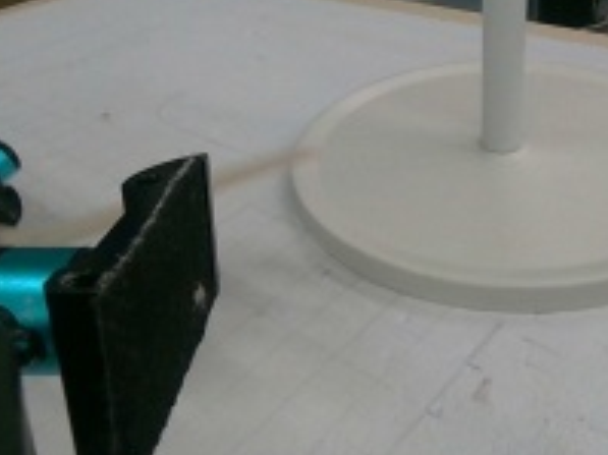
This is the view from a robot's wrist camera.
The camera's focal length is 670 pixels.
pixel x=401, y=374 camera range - 22.6 centimeters
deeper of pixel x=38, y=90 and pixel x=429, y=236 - pixel x=38, y=90
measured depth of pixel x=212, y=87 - 44.5 centimeters
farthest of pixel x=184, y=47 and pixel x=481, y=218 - pixel x=184, y=47
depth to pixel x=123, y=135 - 40.1 centimeters
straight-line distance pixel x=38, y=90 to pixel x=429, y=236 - 33.6 centimeters
